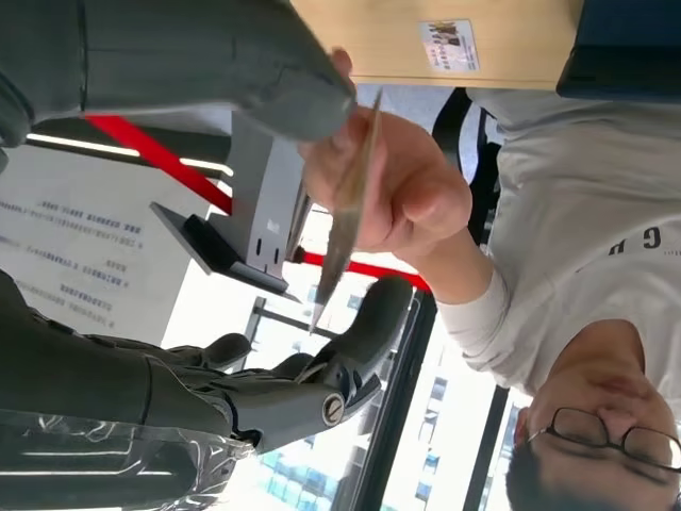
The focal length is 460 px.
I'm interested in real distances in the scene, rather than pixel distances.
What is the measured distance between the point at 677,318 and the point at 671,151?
0.224 metres

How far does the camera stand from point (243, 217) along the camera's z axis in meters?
1.169

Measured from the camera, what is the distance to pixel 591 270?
656 mm

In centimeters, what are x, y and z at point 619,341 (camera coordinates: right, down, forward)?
(35.8, 11.1, 62.2)

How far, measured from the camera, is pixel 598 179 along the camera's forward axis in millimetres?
677

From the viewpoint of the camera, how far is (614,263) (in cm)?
64.7

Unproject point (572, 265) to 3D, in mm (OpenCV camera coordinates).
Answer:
(317, 14, 660)

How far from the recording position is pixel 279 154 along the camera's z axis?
1229mm

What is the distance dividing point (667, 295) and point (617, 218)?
4.50 inches

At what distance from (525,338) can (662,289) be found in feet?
0.580

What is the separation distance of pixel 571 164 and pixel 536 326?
9.41 inches

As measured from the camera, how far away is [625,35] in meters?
0.389

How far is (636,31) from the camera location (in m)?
0.385

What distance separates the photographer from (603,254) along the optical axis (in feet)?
2.140

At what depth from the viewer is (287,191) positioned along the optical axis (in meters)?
1.293

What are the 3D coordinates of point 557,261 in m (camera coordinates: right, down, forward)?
(0.301, 0.008, 0.671)

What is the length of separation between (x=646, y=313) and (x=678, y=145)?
0.232 m

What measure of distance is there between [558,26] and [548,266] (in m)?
0.333
